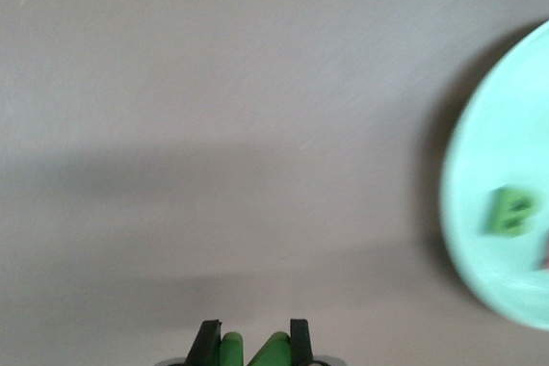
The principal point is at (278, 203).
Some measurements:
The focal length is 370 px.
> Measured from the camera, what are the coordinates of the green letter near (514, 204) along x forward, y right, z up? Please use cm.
(23.3, 14.9, -0.1)
